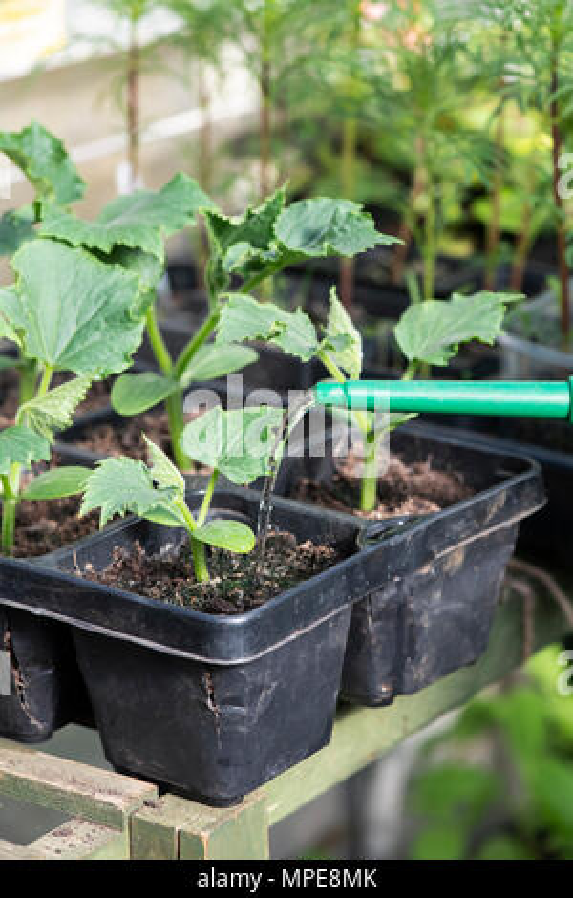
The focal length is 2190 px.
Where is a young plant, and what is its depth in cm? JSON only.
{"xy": [228, 264], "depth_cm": 71.9}
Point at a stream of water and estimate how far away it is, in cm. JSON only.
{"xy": [275, 467], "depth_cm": 65.7}
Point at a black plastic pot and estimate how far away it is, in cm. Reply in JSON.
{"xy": [432, 566], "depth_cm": 70.3}
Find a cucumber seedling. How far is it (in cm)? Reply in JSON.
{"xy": [346, 346], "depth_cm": 69.1}
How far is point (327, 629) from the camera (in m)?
0.663
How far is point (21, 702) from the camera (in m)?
0.680
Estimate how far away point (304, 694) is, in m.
0.663
